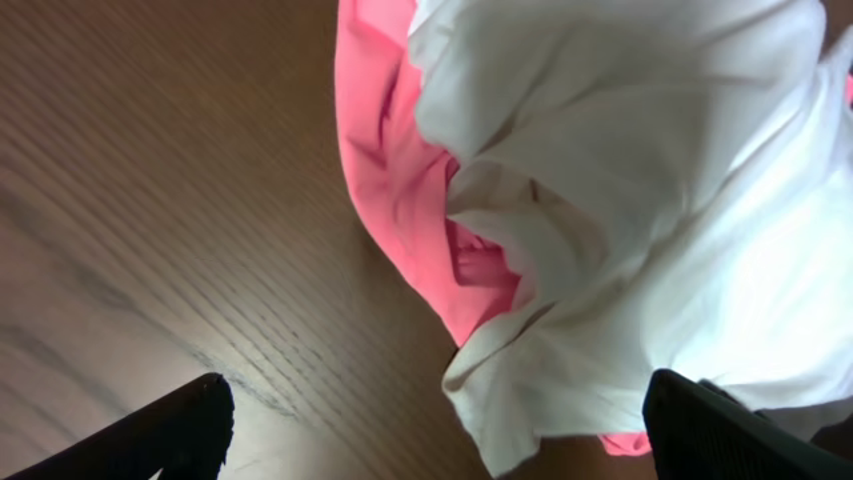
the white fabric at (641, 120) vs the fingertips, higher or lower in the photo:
higher
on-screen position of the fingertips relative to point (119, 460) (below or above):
above
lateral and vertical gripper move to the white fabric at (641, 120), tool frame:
8 cm to the right / 4 cm up
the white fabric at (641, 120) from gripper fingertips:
14 cm
